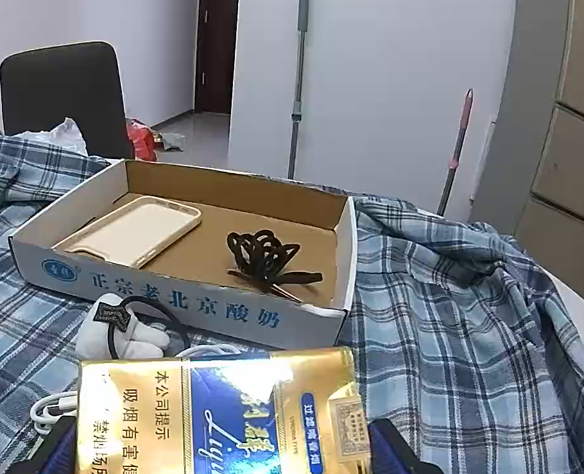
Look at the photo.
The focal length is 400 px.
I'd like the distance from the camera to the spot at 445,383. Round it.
I'd say 0.24 meters.
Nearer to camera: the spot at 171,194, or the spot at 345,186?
Closer: the spot at 171,194
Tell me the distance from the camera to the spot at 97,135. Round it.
About 1.07 meters.
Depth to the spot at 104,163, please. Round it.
Close to 0.42 meters.
